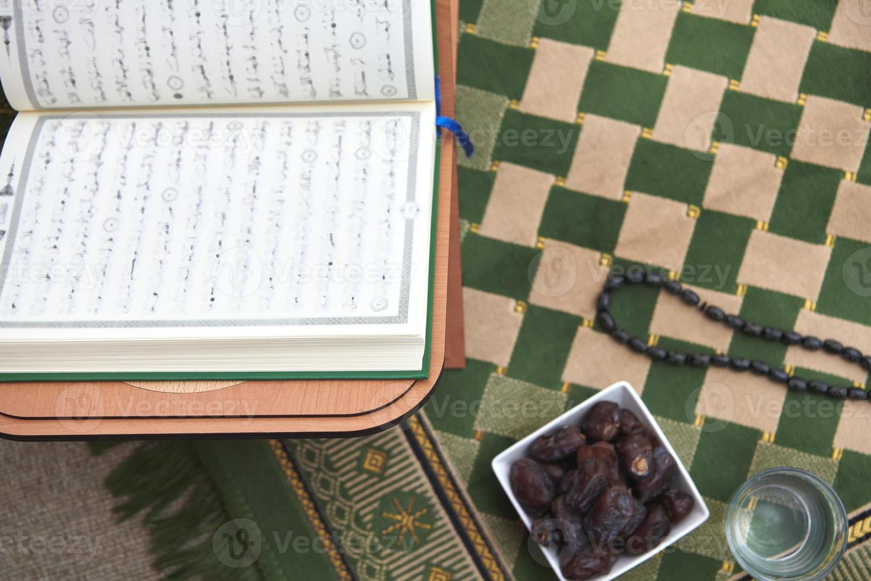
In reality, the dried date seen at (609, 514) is 2.2 cm wide.
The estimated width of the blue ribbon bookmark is 0.7 cm.
